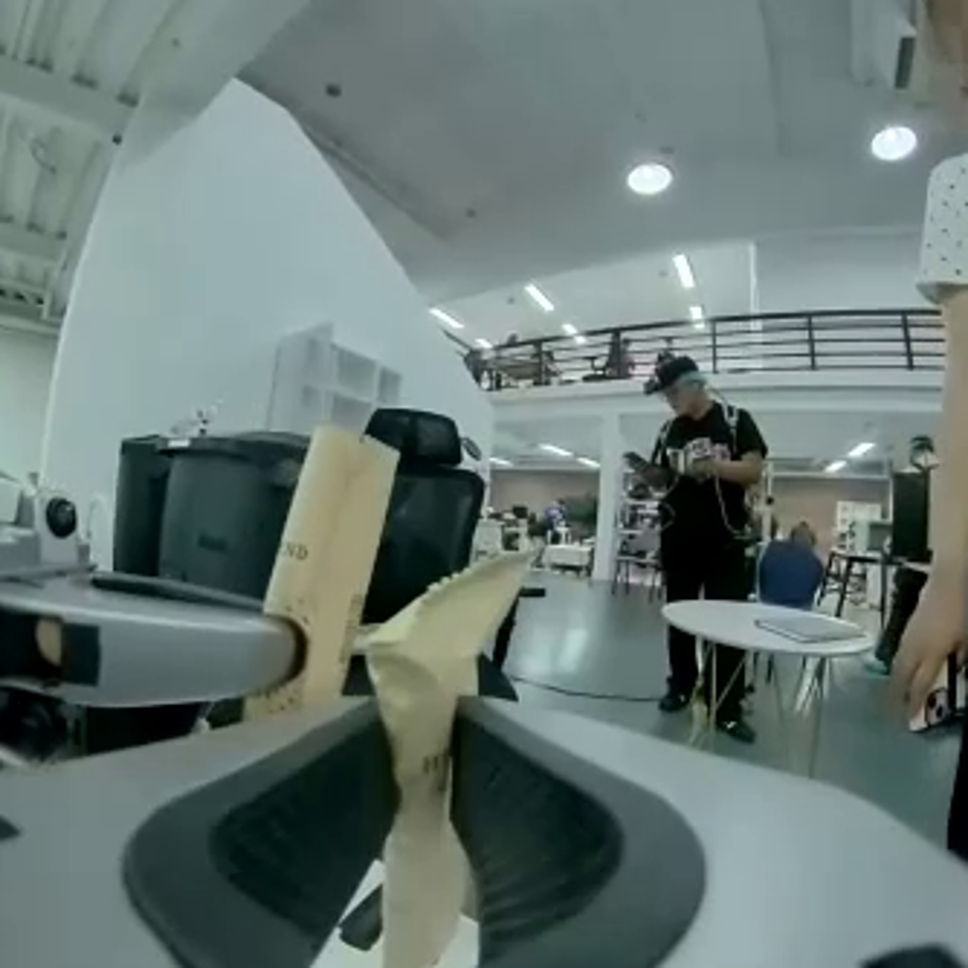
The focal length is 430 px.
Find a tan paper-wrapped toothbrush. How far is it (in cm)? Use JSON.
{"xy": [343, 488], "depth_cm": 14.9}
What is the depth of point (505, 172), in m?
5.106
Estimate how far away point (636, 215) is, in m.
5.247
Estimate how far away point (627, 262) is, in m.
5.964
